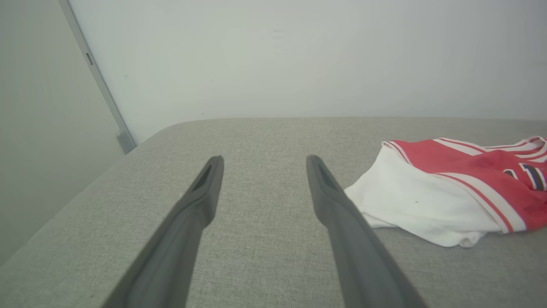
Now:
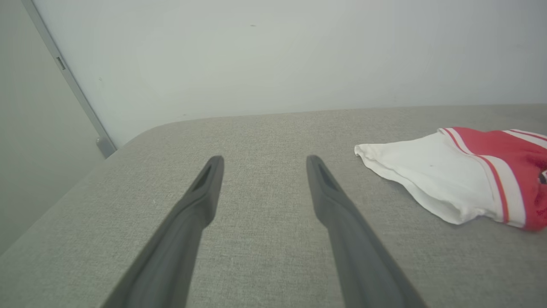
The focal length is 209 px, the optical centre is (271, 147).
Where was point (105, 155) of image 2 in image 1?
[125, 150]
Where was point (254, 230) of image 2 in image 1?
[276, 226]
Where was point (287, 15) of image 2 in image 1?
[309, 23]
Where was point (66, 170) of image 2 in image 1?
[87, 161]
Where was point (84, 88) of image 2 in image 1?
[109, 83]
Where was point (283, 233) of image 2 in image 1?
[304, 231]
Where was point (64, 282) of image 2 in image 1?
[95, 265]
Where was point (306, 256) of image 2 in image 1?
[326, 253]
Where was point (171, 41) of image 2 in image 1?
[195, 43]
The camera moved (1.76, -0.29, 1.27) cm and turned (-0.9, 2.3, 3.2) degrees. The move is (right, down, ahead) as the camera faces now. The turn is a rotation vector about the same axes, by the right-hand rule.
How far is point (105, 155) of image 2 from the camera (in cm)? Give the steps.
In image 1: (125, 150)
Lens distortion: small
With the camera's turn undone = (125, 150) rotated by (0.9, -2.3, -3.2) degrees = (113, 155)
Parallax in x = 113 − 105 = 8 px, too small to triangulate
Depth by eye ≈ 76.7 cm
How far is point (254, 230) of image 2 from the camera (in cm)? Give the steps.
In image 1: (276, 226)
Lens distortion: small
With the camera's turn undone = (276, 226) rotated by (0.9, -2.3, -3.2) degrees = (272, 222)
Parallax in x = 272 − 254 = 18 px
Pixels from centre = 272 − 271 = 1 px
Depth = (focal length × move right − pixels from centre × move ahead) ÷ parallax = (209 × 1.76 − 1 × 1.27) ÷ 18 = (367.84 − 1.27) ÷ 18 = 366.57 ÷ 18 = 20.4 cm
